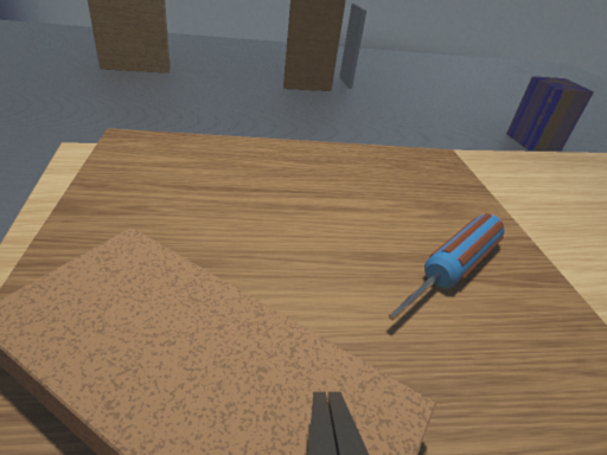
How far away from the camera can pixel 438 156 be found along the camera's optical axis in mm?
394

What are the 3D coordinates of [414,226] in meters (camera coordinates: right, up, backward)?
(0.081, 0.000, -0.293)

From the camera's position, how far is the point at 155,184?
298 mm

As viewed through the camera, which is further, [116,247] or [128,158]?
[128,158]

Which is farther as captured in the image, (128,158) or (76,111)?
(76,111)

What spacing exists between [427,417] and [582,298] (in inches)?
6.58

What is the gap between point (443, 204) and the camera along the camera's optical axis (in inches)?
12.73

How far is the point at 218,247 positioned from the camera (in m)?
0.250

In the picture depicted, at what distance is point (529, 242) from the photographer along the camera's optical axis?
0.966 feet

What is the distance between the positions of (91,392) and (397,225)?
0.708 feet

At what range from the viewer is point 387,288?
23.8cm

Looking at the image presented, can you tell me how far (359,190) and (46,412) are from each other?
24.6cm

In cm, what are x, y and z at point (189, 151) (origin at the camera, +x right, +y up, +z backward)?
(-9.8, 6.6, -34.5)

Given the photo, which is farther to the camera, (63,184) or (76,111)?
(76,111)

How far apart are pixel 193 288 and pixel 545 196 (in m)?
0.321

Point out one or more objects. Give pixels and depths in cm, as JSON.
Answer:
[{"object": "box", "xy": [186, 361], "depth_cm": 15.6}, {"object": "screwdriver", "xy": [458, 256], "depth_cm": 23.6}]

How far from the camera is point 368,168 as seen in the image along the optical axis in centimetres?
35.7

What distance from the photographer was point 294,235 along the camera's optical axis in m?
0.269
